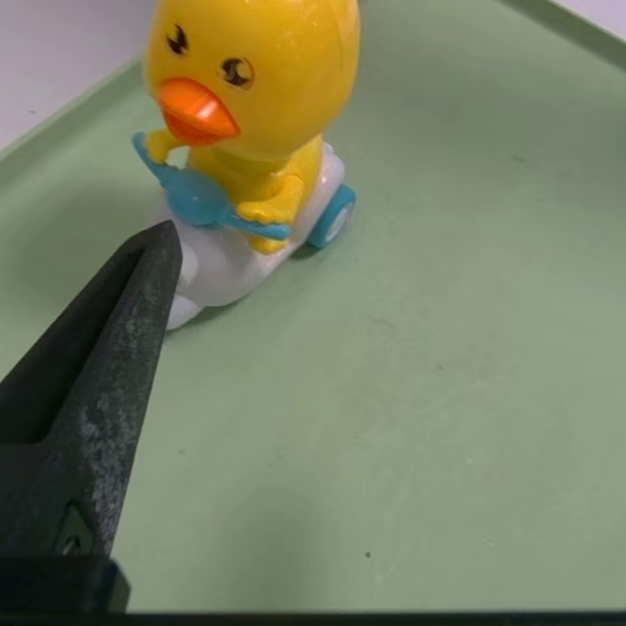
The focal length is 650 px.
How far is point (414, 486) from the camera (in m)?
0.208
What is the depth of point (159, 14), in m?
0.153
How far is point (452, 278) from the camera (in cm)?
25.5
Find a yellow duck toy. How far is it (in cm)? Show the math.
Position in the image: (256, 27)
Edge pixels: (153, 21), (348, 96)
Size in the image = √((348 − 153)² + (96 − 21)²) = 209 px
True size ≈ 5.0 cm
Distance = focal length × true size ÷ size in the image = 650 × 5.0 ÷ 209 = 15.6 cm
